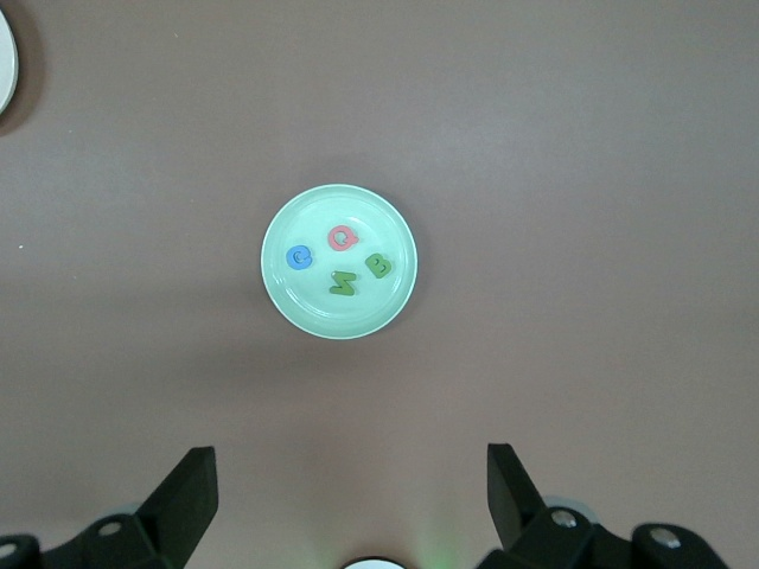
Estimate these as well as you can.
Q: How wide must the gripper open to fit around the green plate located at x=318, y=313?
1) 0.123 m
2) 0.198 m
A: 2
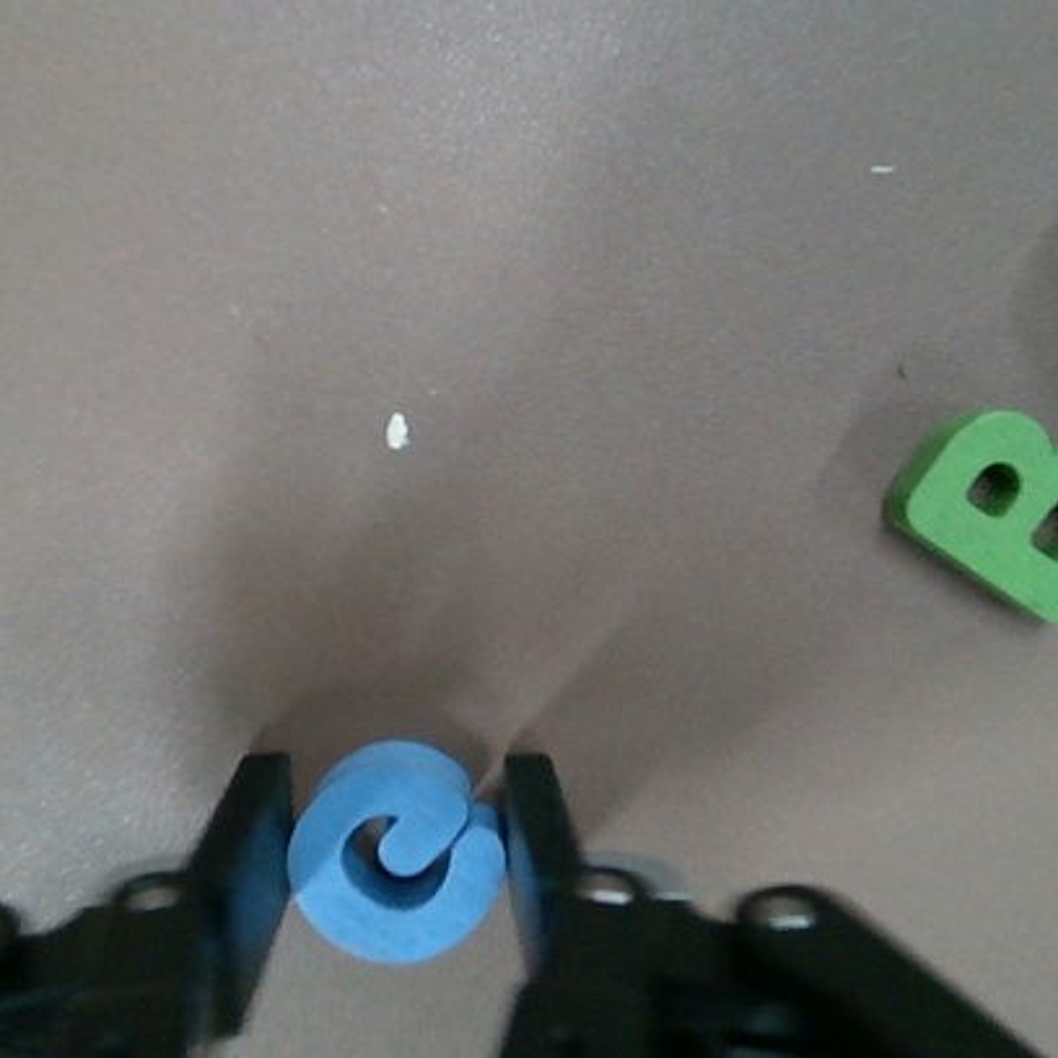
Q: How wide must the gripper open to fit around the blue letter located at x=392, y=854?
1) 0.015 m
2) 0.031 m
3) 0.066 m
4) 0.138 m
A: 2
